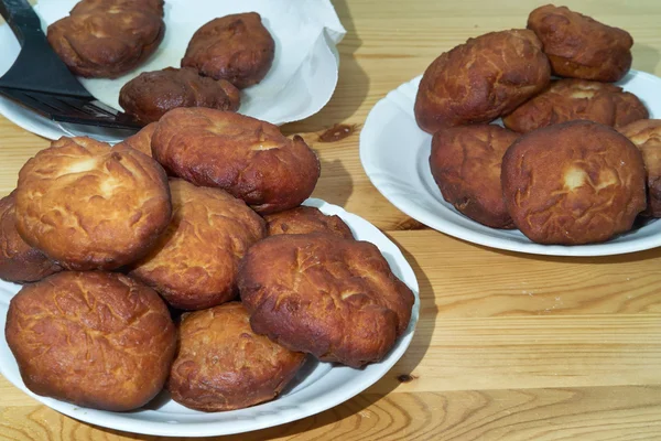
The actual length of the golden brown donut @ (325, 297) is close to ten centimetres.
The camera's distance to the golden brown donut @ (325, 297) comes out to sixty-five centimetres.
